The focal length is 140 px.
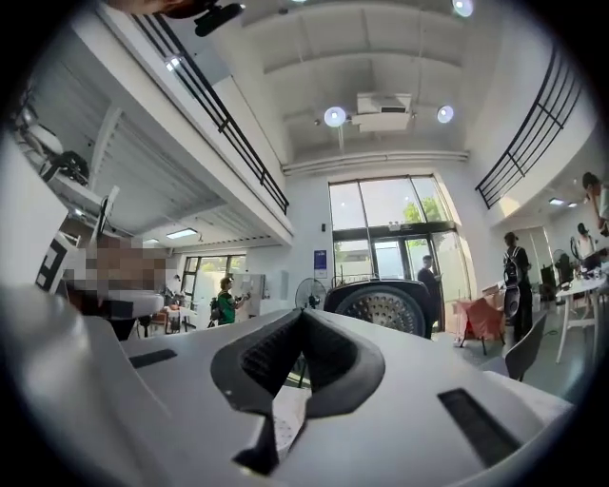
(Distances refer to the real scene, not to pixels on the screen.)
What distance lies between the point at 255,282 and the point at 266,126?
395.6 centimetres

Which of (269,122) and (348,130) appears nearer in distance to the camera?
(269,122)

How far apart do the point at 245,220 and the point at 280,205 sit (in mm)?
1099

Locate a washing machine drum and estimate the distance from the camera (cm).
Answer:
[384,306], 29.6 cm

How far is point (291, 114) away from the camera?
3.383m

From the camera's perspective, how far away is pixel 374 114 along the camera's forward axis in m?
2.690

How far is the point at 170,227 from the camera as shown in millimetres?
2899

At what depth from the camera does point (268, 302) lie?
2825 mm

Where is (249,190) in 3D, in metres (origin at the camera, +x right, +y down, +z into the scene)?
(-0.838, -0.767, 2.067)

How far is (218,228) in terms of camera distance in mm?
3253

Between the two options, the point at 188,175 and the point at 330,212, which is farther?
the point at 330,212

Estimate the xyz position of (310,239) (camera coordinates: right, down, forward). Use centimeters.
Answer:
(15.6, -3.5, 358.0)

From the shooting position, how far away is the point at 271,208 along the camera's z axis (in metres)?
2.600

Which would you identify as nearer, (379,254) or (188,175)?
(188,175)

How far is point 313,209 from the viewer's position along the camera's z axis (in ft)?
12.678

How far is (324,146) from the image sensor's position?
172.25 inches

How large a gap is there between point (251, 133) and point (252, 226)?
6.945 ft

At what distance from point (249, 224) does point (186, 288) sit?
166.37 inches
